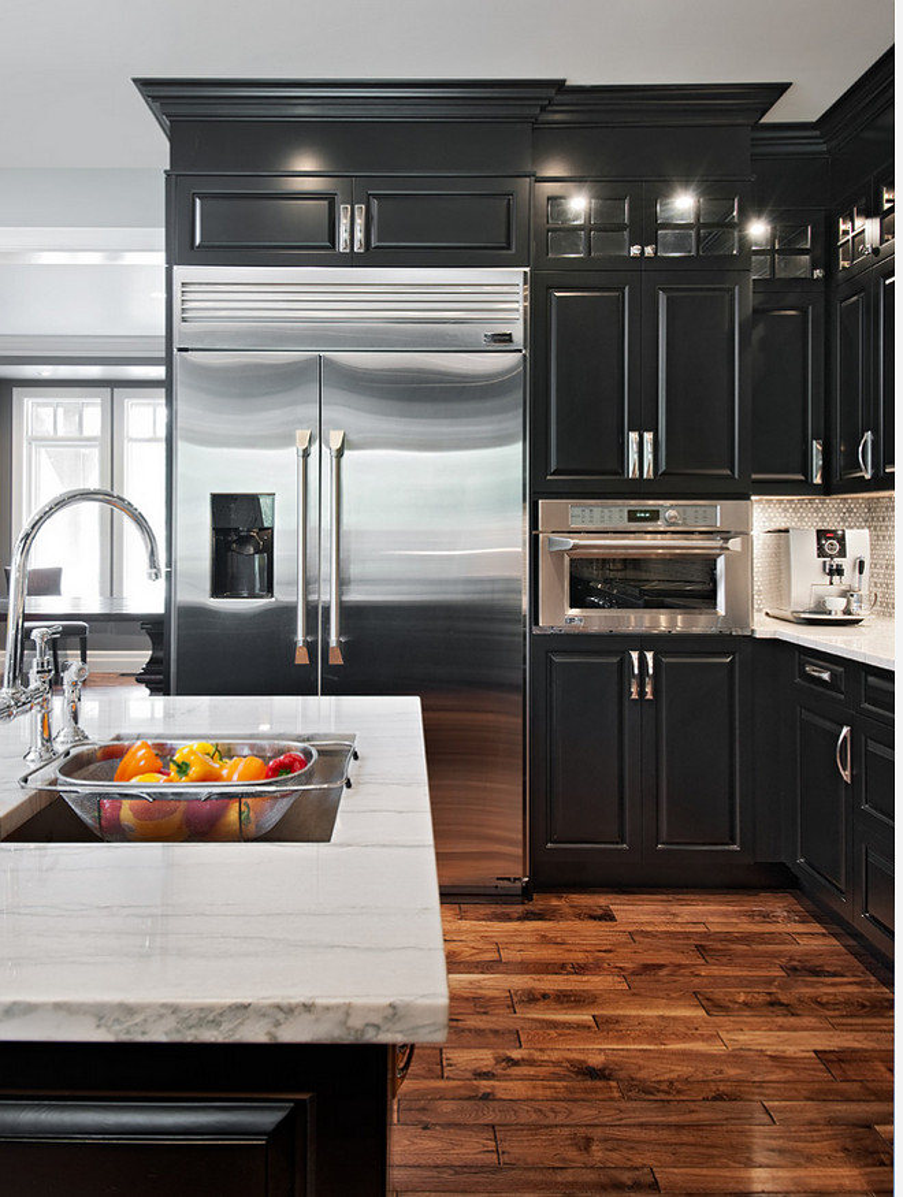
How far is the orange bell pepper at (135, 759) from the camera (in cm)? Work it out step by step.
Endpoints: (116, 769), (162, 768)
Real span ~ 6.5 cm
Span in the image = sqrt((162 - 116)**2 + (769 - 768)**2) = 46 px
Focal length ~ 930 px
Depth = focal length * real span / span in the image = 930 * 6.5 / 46 = 131.4 cm
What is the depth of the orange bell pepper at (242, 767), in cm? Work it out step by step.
Endpoints: (223, 771), (267, 769)
Real span ~ 6.0 cm
Span in the image = sqrt((267 - 223)**2 + (771 - 769)**2) = 44 px
Depth = focal length * real span / span in the image = 930 * 6.0 / 44 = 126.8 cm
